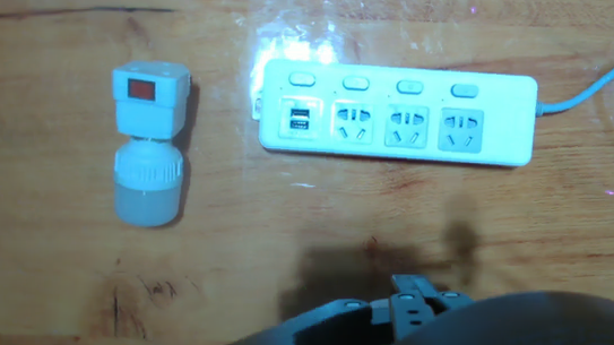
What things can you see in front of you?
I can see a white power strip with a cable, a white bulb in a socket with a red switch, a wooden surface, and part of the gripper.
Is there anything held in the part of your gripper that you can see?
No, nothing can be seen held in the visible part of the gripper.
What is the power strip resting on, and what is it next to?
The power strip is on a wooden surface, to the right of a white light bulb in a socket with a red switch.
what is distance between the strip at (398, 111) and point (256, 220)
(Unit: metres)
0.148 meters.
